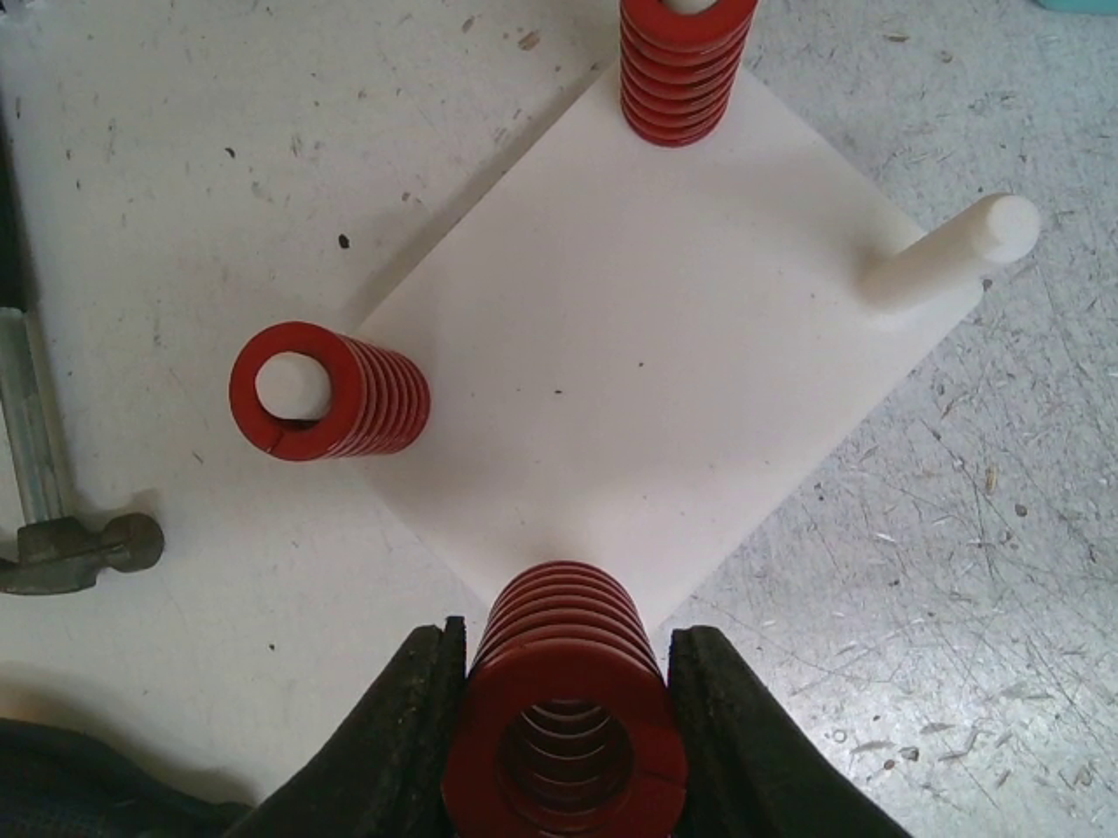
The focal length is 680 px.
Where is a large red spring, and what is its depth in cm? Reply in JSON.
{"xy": [568, 746], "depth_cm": 9.9}
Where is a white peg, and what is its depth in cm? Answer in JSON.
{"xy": [996, 231], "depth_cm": 12.7}
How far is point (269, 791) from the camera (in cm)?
21.0
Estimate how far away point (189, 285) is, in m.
0.214
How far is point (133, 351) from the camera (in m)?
0.215
